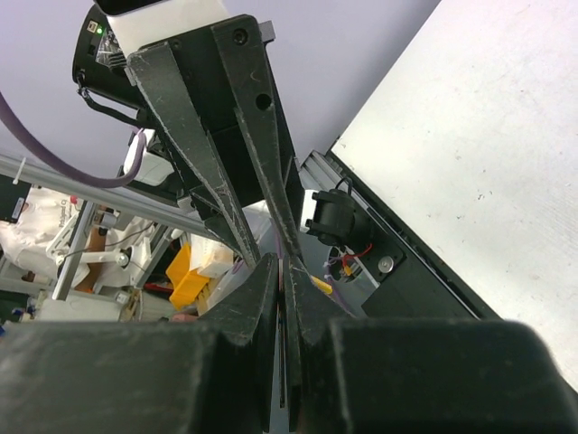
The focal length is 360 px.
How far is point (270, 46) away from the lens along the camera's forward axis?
70.4cm

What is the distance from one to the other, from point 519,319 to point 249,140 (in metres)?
0.45

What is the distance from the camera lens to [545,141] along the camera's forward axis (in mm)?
490

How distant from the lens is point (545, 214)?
0.46m

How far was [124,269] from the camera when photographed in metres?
1.47

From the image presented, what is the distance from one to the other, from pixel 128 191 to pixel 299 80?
0.43m

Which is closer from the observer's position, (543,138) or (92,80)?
(92,80)

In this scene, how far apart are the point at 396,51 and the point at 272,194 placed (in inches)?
30.44

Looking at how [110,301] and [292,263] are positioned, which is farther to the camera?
[110,301]

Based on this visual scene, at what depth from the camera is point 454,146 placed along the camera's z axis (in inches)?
23.37

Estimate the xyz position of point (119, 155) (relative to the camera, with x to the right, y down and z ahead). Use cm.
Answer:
(-34.0, -12.1, 71.8)

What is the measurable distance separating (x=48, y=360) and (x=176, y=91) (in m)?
0.15

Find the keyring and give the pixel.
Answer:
(318,285)

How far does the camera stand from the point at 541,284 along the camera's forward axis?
441 millimetres

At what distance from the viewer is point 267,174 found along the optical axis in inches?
6.45

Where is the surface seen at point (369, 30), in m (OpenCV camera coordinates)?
(0.176, -0.394, 0.749)

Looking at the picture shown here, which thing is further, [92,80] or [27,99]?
[27,99]

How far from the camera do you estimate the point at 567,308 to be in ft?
1.36
